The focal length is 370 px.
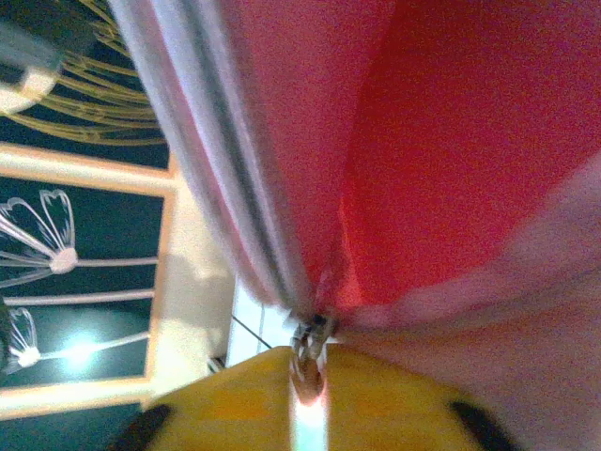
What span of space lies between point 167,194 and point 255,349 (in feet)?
0.964

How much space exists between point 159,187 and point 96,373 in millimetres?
313

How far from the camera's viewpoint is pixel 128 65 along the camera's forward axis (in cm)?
57.3

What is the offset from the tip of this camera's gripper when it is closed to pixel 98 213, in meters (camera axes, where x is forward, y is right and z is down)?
(0.477, -0.315, -0.059)

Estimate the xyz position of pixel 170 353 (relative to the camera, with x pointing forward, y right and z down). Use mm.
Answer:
(644, -226, 217)

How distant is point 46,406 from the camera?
55.0cm

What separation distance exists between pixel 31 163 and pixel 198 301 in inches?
12.95

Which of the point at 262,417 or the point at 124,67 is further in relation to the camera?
the point at 124,67

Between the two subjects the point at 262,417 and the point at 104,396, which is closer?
the point at 262,417

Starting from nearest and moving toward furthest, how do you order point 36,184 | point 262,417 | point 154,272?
point 262,417
point 36,184
point 154,272

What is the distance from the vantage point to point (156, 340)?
2.064ft

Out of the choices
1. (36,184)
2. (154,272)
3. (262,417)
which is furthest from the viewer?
(154,272)

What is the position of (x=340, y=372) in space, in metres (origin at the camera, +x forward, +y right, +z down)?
(0.075, 0.008, 0.029)

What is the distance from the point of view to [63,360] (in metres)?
0.559

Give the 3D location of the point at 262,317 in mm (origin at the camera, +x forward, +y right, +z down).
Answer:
(507, -52, 120)

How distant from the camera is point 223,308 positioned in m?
0.680

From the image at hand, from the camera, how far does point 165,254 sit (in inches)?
24.57

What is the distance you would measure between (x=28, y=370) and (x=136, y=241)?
0.236 m

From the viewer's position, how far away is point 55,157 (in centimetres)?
53.8

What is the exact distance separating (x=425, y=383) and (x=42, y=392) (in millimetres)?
662

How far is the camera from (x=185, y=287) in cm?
64.5

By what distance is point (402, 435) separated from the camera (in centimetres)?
5.7

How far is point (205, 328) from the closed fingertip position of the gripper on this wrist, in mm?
619

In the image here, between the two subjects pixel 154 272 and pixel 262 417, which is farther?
pixel 154 272

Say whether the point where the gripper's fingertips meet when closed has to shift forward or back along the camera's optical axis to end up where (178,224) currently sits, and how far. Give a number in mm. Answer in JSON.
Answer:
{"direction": "forward", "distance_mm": 537}

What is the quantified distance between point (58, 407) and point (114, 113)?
0.458 m

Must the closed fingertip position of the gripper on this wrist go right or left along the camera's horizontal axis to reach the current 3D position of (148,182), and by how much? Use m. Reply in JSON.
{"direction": "left", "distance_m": 0.248}
